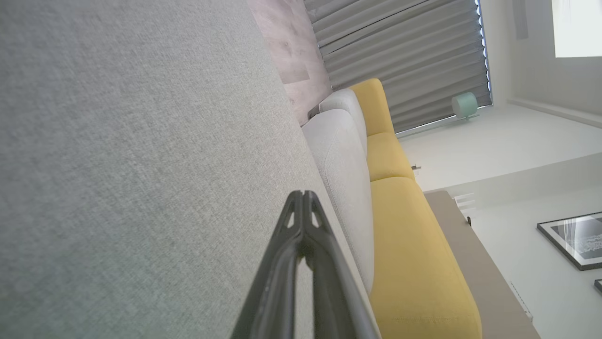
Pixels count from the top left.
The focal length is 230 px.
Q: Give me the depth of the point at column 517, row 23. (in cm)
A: About 252.9 cm.
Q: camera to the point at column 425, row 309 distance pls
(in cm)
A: About 75.5 cm.
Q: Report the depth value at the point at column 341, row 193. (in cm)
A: About 69.0 cm.
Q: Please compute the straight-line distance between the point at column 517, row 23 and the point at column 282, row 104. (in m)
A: About 3.791 m.
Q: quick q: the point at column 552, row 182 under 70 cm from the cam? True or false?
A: False.
